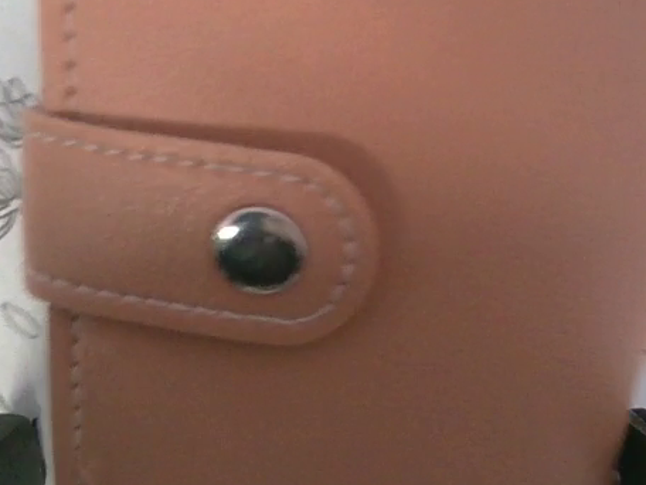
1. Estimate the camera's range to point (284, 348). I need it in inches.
Around 3.0 inches.
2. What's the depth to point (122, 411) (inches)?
The camera is 3.2 inches from point (122, 411).
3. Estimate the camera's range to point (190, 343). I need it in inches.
The camera is 3.0 inches from point (190, 343).
